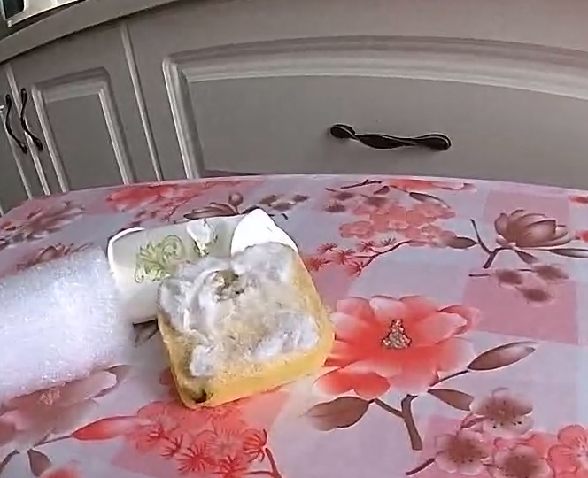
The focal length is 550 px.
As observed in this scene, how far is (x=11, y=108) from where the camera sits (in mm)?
963

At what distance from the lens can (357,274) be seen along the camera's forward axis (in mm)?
288

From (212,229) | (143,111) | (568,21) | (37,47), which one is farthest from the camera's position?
(37,47)

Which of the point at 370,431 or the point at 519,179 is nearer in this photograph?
the point at 370,431

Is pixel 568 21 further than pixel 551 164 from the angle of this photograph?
No

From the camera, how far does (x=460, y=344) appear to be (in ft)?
0.739

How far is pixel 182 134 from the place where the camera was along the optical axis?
0.715 m

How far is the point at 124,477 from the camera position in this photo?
18.6 cm

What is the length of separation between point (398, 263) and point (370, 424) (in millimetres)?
121

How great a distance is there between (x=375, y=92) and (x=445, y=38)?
0.093m

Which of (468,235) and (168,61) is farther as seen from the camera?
(168,61)

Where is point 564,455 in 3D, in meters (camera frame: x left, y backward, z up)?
(-0.095, -0.162, -0.071)

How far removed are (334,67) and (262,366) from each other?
0.407 meters

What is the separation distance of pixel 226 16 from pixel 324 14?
0.129m

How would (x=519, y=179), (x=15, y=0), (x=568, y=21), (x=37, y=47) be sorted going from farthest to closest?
(x=15, y=0), (x=37, y=47), (x=519, y=179), (x=568, y=21)

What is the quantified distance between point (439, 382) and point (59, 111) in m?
0.862

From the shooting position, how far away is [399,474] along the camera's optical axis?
0.169 metres

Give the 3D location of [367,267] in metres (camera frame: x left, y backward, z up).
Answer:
(-0.039, -0.295, -0.015)

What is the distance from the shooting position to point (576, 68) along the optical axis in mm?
391

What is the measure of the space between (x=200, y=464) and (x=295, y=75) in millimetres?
460

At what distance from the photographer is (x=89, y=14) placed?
0.675m

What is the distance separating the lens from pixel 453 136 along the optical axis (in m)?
0.490

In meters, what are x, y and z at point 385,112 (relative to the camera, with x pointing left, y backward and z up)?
(-0.086, -0.523, 0.126)
